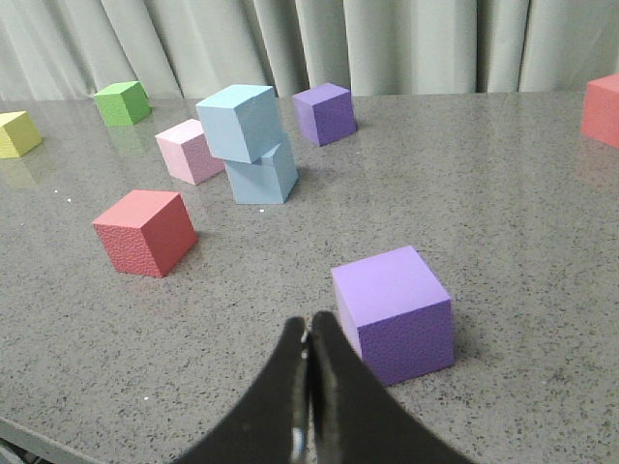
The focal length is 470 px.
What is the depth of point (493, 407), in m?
0.292
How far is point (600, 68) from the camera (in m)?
0.654
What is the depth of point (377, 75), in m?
0.770
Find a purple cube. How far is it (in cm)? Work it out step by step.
Pixel: (396, 311)
Edges: (379, 254), (415, 377)
Span in the image = sqrt((415 - 379)^2 + (377 - 254)^2) = 128 px
Actual span ≈ 8.5 cm
Depth = focal length * actual span / span in the image = 470 * 8.5 / 128 = 31.2 cm
